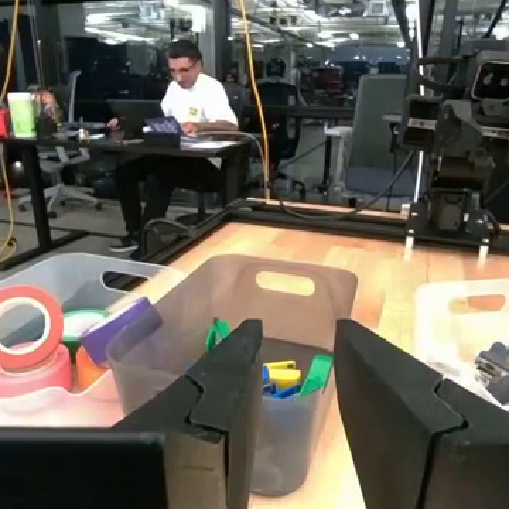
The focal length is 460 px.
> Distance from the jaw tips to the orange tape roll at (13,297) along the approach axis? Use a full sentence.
The approach-axis offset between the TCP and the orange tape roll at (13,297) is 23 centimetres.
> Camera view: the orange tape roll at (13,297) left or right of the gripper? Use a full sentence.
With respect to the fingers, the orange tape roll at (13,297) is located on the left.
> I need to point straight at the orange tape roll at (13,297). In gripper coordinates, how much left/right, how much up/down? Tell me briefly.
It's 20 centimetres to the left and 10 centimetres down.
